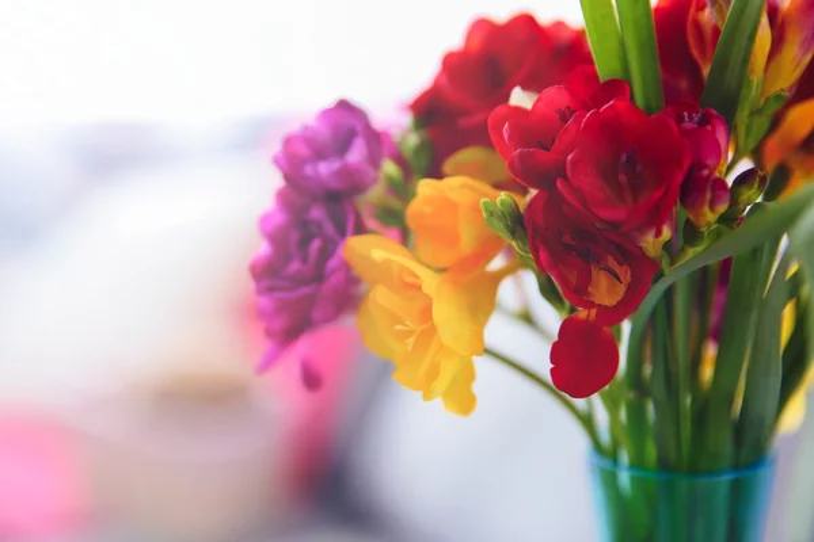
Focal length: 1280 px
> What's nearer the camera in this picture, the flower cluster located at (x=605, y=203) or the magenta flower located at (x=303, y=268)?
The flower cluster
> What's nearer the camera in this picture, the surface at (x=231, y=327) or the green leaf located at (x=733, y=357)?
The green leaf located at (x=733, y=357)
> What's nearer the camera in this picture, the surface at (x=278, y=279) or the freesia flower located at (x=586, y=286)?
The freesia flower located at (x=586, y=286)
